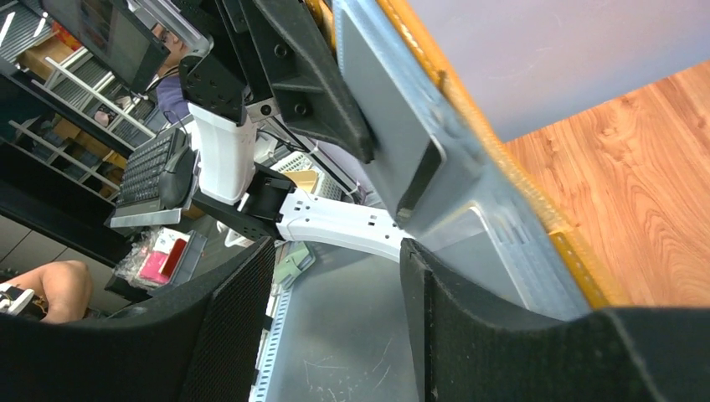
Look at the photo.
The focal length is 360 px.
How far does the camera sit from the surface at column 555, row 269?
=> 8.3 cm
How far does the camera sit from the surface at column 408, row 193?
=> 13.3 cm
How far does the camera sit from the surface at column 79, row 141?
=> 383.7 cm
How far does the camera sit from the surface at column 39, row 137?
=> 368.0 cm
